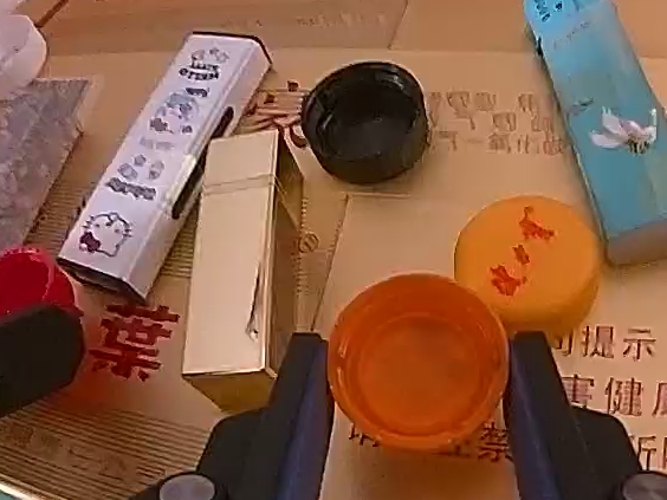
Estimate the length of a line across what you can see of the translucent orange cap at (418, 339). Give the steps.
Physical size ≈ 3.1 cm
Endpoints: (418, 272), (418, 454)
Size in pixels = 454 - 272 = 182 px
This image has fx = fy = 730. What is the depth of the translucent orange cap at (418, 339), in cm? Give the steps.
Distance = focal length · physical size / size in pixels = 730 · 3.1 / 182 = 12.4 cm
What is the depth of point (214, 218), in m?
0.154
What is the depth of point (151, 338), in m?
0.160
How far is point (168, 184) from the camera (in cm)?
17.0
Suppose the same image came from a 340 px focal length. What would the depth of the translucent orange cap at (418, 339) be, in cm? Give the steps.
Distance = focal length · physical size / size in pixels = 340 · 3.1 / 182 = 5.8 cm
